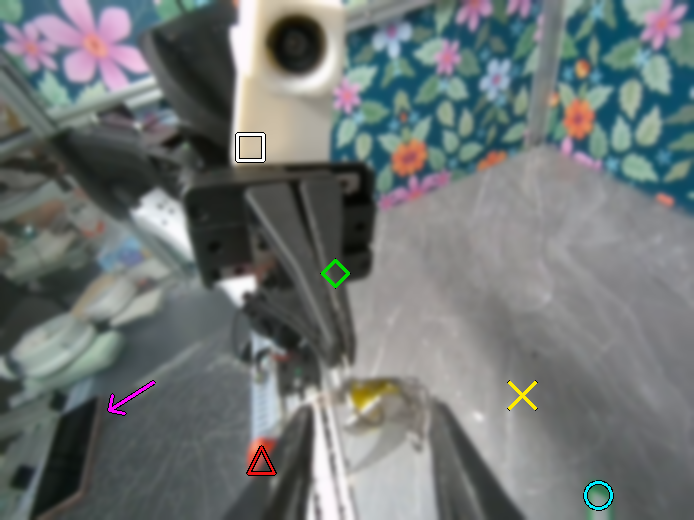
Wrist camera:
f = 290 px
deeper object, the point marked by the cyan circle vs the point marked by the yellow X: point marked by the yellow X
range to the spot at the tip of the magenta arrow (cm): 57.7
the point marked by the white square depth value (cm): 14.4
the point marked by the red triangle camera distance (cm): 7.6
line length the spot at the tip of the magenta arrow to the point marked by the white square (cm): 65.3
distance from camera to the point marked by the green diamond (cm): 12.0
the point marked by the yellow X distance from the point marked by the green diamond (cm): 40.1
